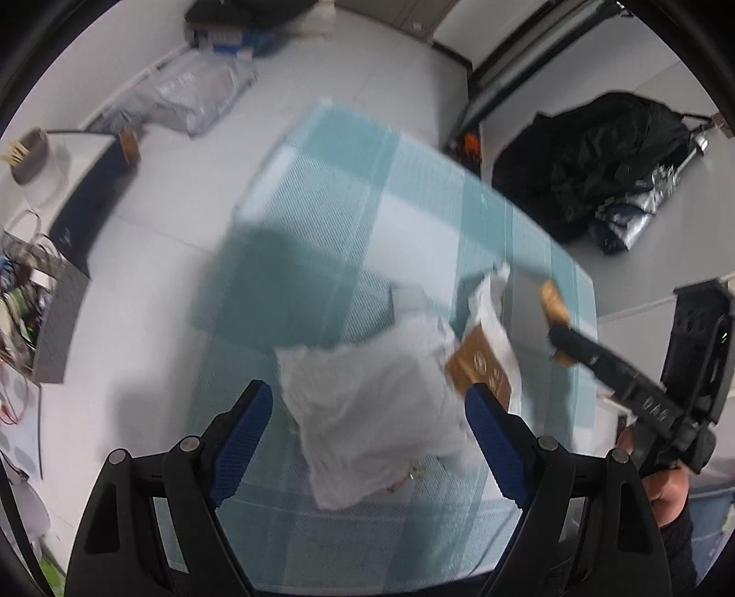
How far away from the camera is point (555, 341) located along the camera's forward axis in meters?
0.159

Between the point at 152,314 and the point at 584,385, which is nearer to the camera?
the point at 584,385

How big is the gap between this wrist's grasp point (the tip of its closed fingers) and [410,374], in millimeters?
29

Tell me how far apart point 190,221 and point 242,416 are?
0.617 m

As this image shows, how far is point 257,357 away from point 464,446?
0.135 metres

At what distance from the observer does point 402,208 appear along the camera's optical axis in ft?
0.670

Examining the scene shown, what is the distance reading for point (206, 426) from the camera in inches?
4.78

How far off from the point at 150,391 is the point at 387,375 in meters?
0.538

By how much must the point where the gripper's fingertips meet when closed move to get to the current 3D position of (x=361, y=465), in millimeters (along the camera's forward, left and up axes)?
(7, 2, -48)

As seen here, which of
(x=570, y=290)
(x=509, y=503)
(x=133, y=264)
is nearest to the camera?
(x=509, y=503)

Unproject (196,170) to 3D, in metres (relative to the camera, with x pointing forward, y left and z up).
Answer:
(0.549, 0.424, 0.358)

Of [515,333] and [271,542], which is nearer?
[271,542]

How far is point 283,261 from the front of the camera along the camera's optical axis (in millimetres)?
159

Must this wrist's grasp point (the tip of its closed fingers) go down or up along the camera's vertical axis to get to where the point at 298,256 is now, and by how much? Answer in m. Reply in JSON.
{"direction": "up", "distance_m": 0.068}

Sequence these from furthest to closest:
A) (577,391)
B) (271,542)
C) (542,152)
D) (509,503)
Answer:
1. (542,152)
2. (577,391)
3. (509,503)
4. (271,542)

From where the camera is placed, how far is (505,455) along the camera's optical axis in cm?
7.1

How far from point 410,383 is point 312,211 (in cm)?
12.2

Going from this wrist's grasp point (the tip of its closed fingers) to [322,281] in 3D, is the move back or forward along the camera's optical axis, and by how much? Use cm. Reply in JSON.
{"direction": "forward", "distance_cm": 3.6}

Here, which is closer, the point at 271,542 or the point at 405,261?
the point at 271,542

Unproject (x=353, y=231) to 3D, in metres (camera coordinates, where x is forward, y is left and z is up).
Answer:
(0.183, 0.008, 0.054)

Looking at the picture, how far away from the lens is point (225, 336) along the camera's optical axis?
137 millimetres

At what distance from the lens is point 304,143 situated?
0.600ft

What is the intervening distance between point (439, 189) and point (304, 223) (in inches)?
5.10

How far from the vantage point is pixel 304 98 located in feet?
2.417

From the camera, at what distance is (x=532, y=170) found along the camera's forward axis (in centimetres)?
39.3

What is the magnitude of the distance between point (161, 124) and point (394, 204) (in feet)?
2.661

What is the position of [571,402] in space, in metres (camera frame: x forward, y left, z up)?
(0.247, -0.233, -0.101)
